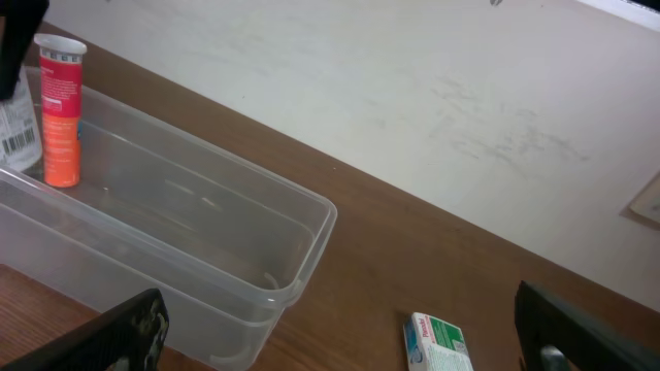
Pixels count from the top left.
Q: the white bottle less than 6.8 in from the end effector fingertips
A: no
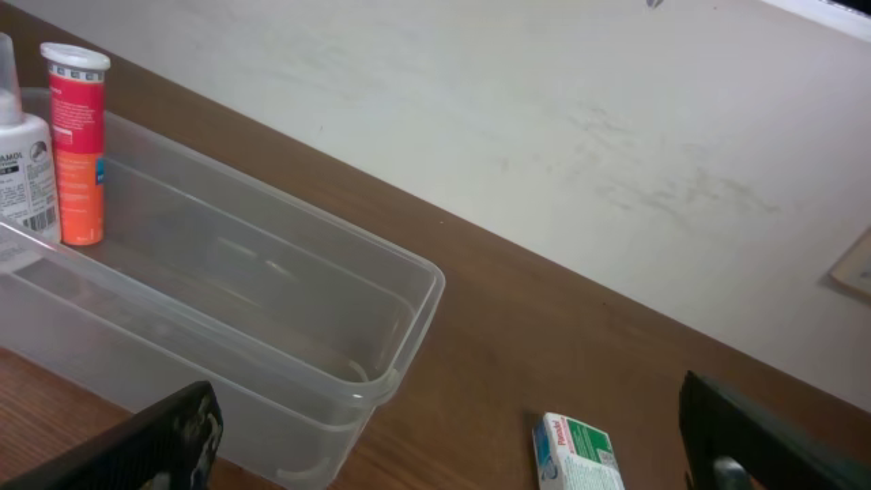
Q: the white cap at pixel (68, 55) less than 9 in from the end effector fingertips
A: no
